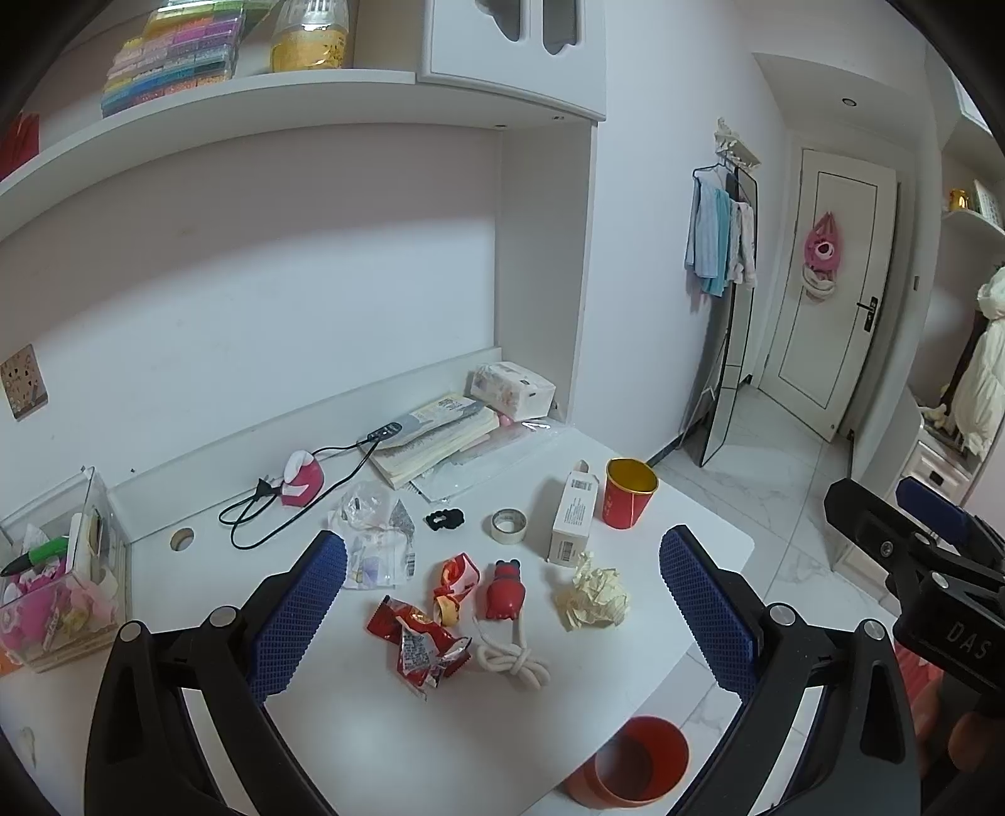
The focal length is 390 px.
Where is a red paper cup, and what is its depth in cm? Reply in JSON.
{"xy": [628, 493], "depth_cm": 45.3}
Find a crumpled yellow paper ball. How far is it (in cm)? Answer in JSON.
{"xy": [593, 594], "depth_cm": 35.8}
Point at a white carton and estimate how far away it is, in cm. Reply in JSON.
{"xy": [571, 518], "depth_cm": 43.6}
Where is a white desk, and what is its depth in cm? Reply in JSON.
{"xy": [389, 741], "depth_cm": 26.0}
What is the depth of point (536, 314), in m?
0.649
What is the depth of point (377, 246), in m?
0.517
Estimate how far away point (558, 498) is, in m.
0.551
